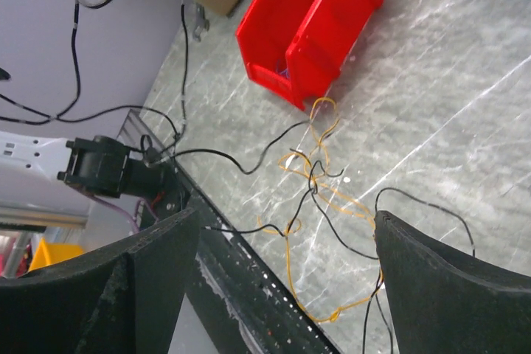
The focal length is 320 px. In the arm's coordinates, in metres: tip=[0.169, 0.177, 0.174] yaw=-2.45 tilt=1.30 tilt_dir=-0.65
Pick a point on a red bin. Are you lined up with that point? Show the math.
Red bin: at (298, 35)
Where the gripper would land if it went straight down: (418, 248)
Gap right in the picture ≈ -0.062 m
Gap up in the picture ≈ 0.204 m
Picture right, in the arm's axes = (cos(yaw), sin(yaw)) = (cos(-2.45), sin(-2.45)) = (-0.770, -0.638)
Picture up, in the arm's axes = (-sin(yaw), cos(yaw)) = (0.638, -0.770)
Move = gap right × picture right + gap up × picture up = -0.062 × (-0.770, -0.638) + 0.204 × (0.638, -0.770) = (0.178, -0.118) m
New position = tip + move = (0.169, 0.177) + (0.178, -0.118) = (0.347, 0.059) m
Length of the move = √(0.178² + (-0.118)²) = 0.214 m
Lined up (within 0.02 m)? 0.214 ≥ 0.02, so no
